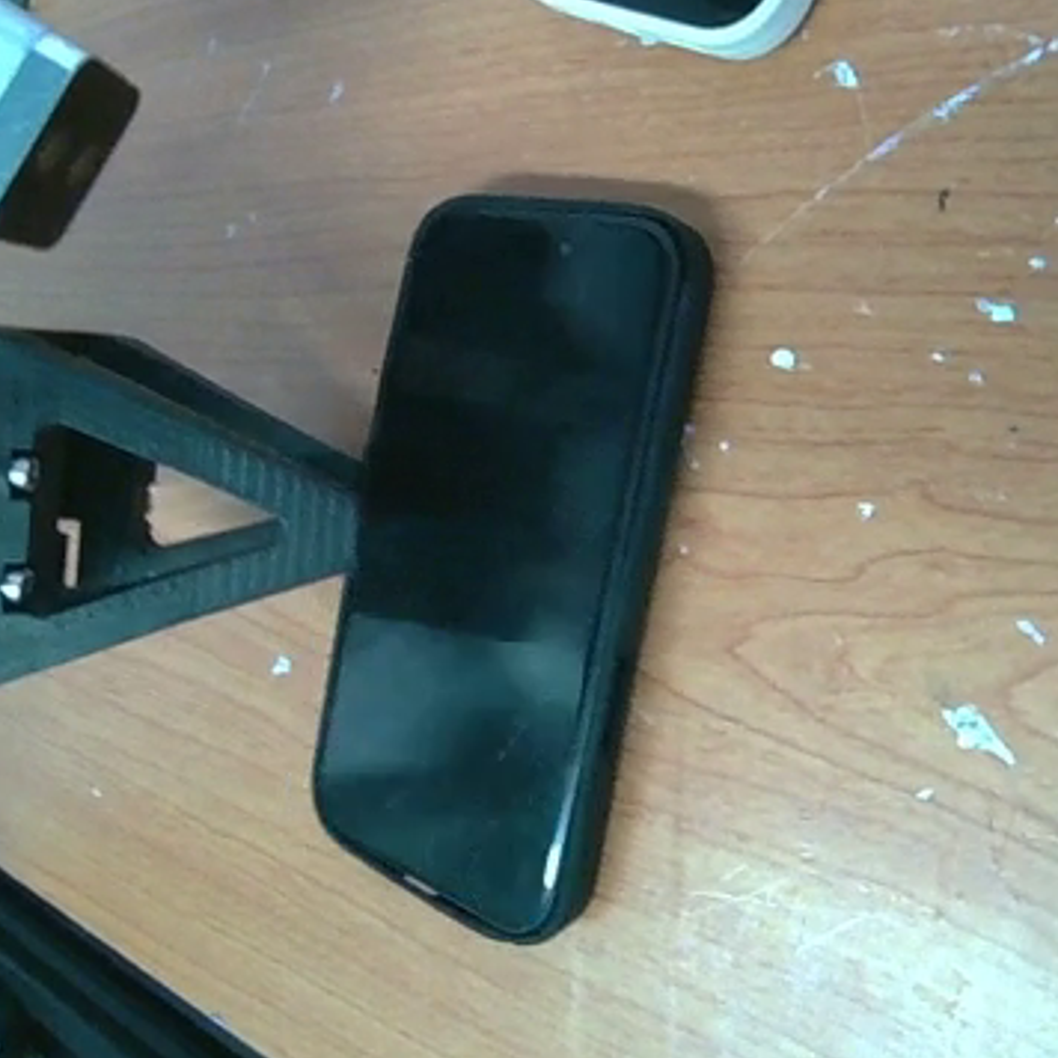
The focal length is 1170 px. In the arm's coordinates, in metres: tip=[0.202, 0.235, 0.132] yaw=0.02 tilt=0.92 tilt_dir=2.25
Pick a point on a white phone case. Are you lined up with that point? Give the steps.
White phone case: at (756, 31)
Spot straight below the gripper: (1024, 719)
Gap right in the image ≈ -0.033 m
Gap up in the image ≈ 0.129 m
Image right, in the arm's axes = (cos(yaw), sin(yaw)) = (cos(0.02), sin(0.02)) = (1.000, 0.020)
Image up, in the arm's axes = (-sin(yaw), cos(yaw)) = (-0.020, 1.000)
Move = gap right · image right + gap up · image up = -0.033 · (1.000, 0.020) + 0.129 · (-0.020, 1.000) = (-0.036, 0.128) m
New position = tip + move = (0.202, 0.235) + (-0.036, 0.128) = (0.166, 0.363) m
Distance to move = √((-0.036)² + 0.128²) = 0.133 m
Lined up (within 0.02 m)? 0.133 ≥ 0.02, so no
